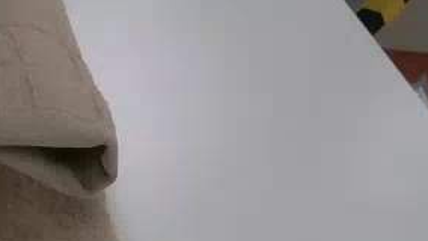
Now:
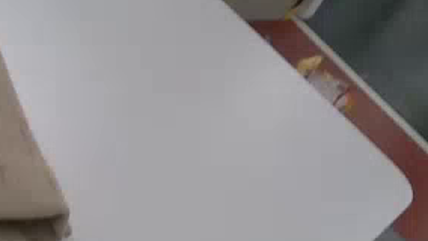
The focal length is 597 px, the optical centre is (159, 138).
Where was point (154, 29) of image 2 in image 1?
[320, 117]
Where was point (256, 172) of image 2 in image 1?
out of view
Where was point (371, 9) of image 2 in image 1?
out of view
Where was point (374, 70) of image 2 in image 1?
out of view
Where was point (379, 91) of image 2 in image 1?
out of view
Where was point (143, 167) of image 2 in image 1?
out of view
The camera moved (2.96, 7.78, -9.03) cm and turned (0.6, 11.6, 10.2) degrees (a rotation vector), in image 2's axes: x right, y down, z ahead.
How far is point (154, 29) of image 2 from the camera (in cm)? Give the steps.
Match in image 1: (320, 117)
Lens distortion: small
Corrected for the turn = (320, 117) rotated by (-0.6, -11.6, -10.2) degrees = (191, 107)
Parallax in y = 107 - 29 = 78 px
Pixels from centre = 107 - 138 = -31 px
Depth = (focal length * move down - pixels from centre * move ahead) / parallax = (597 * 7.78 - (-31) * (-9.03)) / 78 = (4644.66 - 279.93) / 78 = 4364.73 / 78 = 56.0 cm
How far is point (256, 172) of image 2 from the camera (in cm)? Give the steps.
Match in image 1: out of view, so can't triangulate
Depth by eye ~ 47.0 cm
